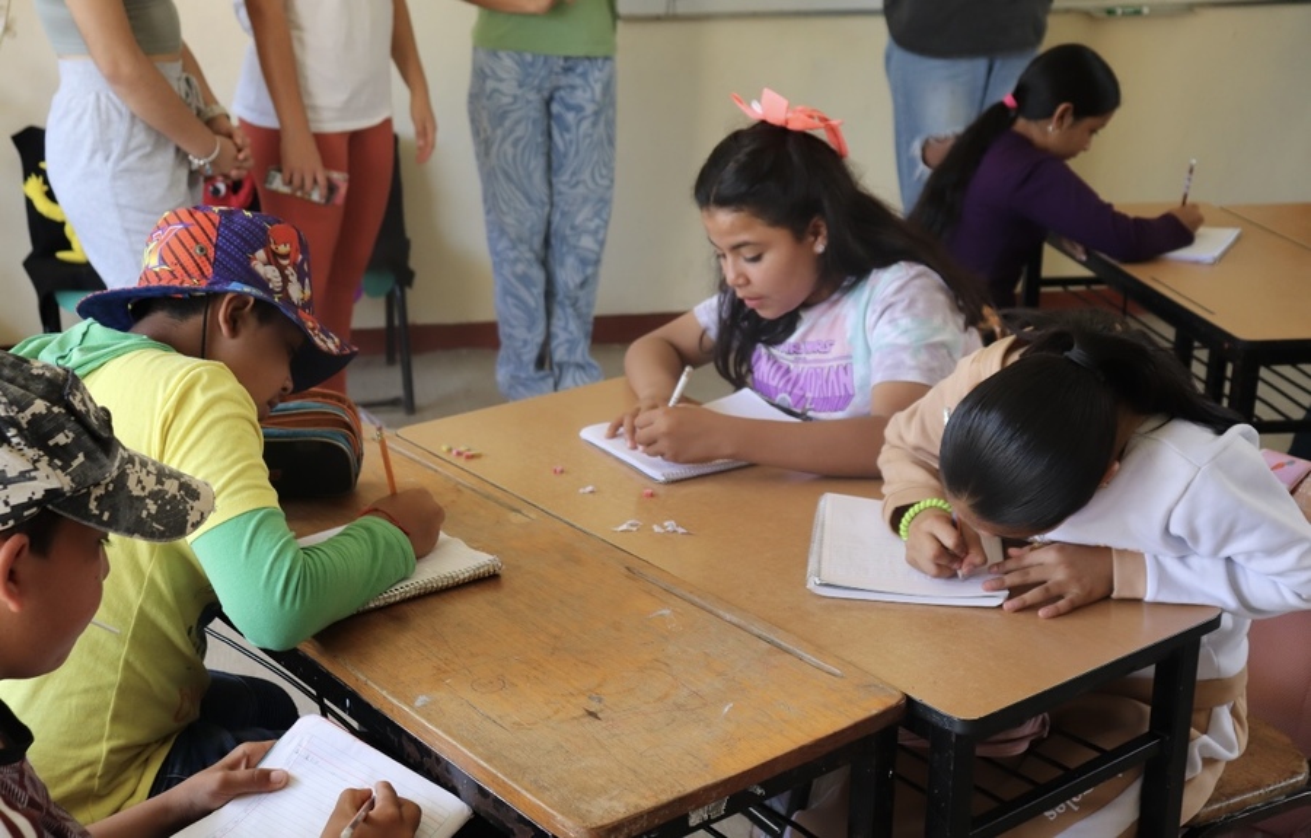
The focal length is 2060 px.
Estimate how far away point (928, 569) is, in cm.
202.8
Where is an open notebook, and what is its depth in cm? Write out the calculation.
Location: (675, 468)
Edge pixels: (599, 448), (797, 419)
Size in the image = sqrt((797 - 599)^2 + (448 - 419)^2) = 200 px
Actual size: about 23.0 cm
Depth = focal length * actual size / size in the image = 2060 * 23.0 / 200 = 236.9 cm
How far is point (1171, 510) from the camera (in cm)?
197.4
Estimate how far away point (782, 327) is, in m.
2.57
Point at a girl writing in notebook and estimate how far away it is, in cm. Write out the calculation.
Location: (801, 309)
Edge pixels: (761, 461), (836, 123)
Size in the image = sqrt((836 - 761)^2 + (461 - 123)^2) = 346 px
Actual size: about 42.0 cm
Depth = focal length * actual size / size in the image = 2060 * 42.0 / 346 = 250.1 cm
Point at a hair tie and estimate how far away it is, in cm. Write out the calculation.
Location: (793, 117)
Edge pixels: (733, 95), (845, 140)
Size in the image = sqrt((845 - 733)^2 + (140 - 95)^2) = 121 px
Actual size: about 14.8 cm
Depth = focal length * actual size / size in the image = 2060 * 14.8 / 121 = 252.0 cm
